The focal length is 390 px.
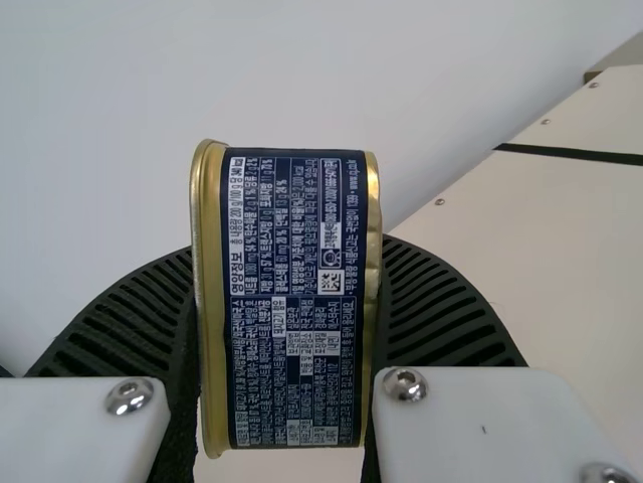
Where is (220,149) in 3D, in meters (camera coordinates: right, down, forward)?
(-0.026, -0.022, 0.100)

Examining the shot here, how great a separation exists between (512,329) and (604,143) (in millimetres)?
338

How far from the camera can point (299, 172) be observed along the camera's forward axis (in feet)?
0.32

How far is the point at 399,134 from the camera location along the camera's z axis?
609mm

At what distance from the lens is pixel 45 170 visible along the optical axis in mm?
440

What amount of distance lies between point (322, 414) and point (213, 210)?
0.201 feet

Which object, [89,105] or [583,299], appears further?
[89,105]

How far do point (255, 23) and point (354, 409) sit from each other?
1.668 ft

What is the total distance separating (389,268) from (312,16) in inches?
20.01

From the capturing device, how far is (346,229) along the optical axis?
0.10m

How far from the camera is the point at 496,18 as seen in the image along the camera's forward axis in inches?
24.29

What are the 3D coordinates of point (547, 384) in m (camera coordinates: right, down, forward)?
(0.039, 0.026, 0.067)

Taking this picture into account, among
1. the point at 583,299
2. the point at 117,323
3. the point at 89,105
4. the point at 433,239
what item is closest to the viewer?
the point at 117,323

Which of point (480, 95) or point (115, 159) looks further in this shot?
point (480, 95)

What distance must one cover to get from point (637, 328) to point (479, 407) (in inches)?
14.23

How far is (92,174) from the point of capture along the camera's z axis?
0.46m

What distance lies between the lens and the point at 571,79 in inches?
28.21

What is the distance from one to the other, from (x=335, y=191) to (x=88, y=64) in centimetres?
46.5

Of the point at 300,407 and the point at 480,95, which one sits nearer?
the point at 300,407

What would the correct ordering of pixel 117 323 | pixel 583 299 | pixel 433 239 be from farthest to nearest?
pixel 433 239, pixel 583 299, pixel 117 323

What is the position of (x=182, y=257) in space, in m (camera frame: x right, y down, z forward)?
(-0.041, 0.006, 0.116)

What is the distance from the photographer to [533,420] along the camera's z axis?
0.06m

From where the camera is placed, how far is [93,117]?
17.62 inches
